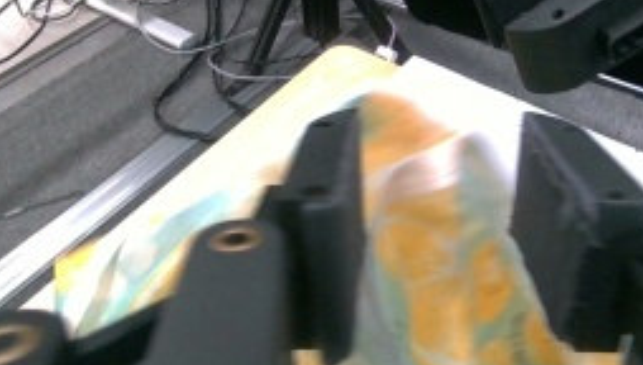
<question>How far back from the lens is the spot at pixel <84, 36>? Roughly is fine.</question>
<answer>175 centimetres</answer>
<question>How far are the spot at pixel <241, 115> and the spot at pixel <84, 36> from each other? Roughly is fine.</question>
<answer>60 centimetres</answer>
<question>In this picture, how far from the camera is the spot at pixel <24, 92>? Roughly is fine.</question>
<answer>158 centimetres</answer>
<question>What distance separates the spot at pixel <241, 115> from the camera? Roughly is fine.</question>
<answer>149 centimetres</answer>
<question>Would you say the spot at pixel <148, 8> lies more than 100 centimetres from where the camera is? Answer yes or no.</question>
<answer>yes</answer>
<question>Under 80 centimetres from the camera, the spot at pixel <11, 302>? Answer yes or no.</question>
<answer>no</answer>
